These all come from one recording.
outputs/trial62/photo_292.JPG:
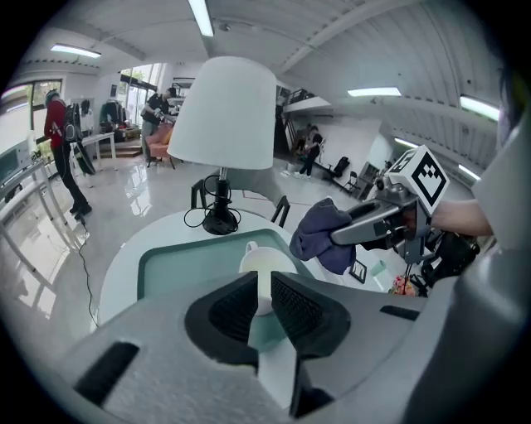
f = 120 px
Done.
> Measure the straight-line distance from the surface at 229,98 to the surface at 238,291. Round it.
Roughly 22 cm
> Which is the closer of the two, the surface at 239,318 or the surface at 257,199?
The surface at 239,318
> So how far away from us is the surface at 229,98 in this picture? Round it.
Roughly 14 cm
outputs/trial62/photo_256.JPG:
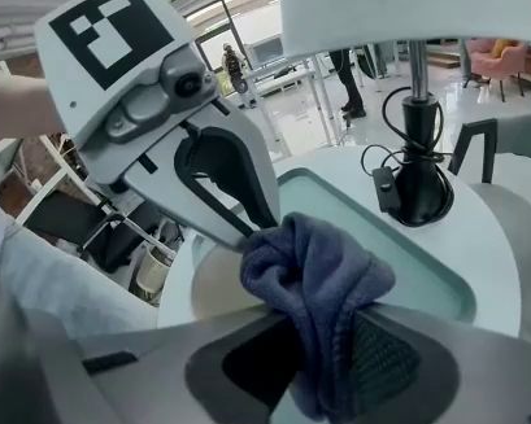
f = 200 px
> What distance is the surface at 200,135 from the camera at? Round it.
Roughly 13 cm
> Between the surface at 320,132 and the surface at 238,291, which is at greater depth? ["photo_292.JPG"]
The surface at 320,132
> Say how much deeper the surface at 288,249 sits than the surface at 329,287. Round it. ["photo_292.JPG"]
Roughly 27 cm
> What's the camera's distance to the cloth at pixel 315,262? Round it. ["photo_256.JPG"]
Roughly 8 cm
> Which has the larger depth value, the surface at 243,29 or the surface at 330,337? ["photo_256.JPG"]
The surface at 243,29
